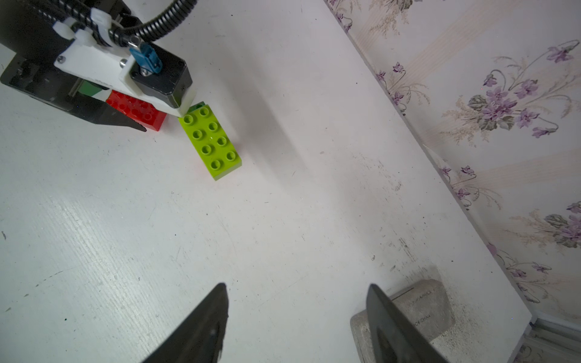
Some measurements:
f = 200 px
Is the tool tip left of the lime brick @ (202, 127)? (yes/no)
No
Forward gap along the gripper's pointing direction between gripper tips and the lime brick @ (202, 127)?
Around 0.144 meters
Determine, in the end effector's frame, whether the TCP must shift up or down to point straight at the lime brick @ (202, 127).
Up
